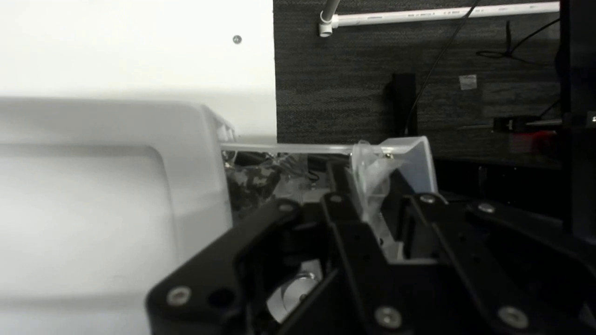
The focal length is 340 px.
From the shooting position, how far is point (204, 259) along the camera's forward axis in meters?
0.09

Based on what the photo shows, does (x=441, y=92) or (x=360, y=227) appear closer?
(x=360, y=227)

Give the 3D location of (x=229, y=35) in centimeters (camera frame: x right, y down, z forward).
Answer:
(-6.3, -12.1, 31.0)

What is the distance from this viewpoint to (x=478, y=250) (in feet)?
0.30

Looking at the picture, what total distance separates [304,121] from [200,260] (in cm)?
104.8

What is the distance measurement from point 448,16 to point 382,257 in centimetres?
124.3

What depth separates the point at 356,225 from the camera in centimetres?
10.2

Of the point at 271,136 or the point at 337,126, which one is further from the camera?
the point at 337,126

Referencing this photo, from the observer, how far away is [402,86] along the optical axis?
109.6 centimetres

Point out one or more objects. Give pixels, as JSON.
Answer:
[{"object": "clear plastic bag", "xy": [372, 177]}]

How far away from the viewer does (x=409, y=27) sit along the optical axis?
112.9cm

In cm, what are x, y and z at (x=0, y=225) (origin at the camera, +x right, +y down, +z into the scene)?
(-12.9, 2.4, 14.8)

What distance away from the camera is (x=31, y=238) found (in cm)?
15.0

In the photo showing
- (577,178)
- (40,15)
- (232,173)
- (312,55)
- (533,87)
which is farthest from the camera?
(533,87)

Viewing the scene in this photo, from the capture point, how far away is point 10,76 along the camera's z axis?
0.957 ft

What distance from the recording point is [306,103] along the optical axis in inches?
44.09

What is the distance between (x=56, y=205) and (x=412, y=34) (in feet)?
3.89

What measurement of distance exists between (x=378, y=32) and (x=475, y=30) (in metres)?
0.33
